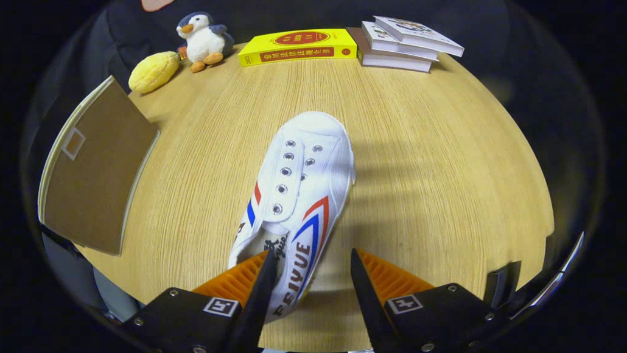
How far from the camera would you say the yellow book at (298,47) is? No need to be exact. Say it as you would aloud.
Thirty-three centimetres.

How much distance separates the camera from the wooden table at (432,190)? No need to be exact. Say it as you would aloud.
Twenty centimetres.

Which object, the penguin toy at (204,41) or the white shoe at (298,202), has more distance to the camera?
The penguin toy.

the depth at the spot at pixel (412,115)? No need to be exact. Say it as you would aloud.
Twenty-six centimetres.

